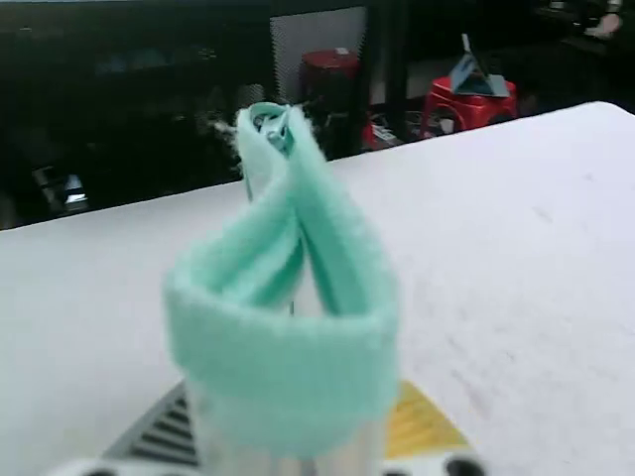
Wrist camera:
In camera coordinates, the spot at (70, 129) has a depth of 549 millimeters.
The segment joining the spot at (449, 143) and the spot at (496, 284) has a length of 260 millimeters.
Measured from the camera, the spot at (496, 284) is 361 millimeters away.
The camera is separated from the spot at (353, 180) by 499 millimeters.
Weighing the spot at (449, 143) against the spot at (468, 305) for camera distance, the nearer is the spot at (468, 305).
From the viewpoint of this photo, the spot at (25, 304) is 361 millimeters away.
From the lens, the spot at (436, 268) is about 379 millimeters away.
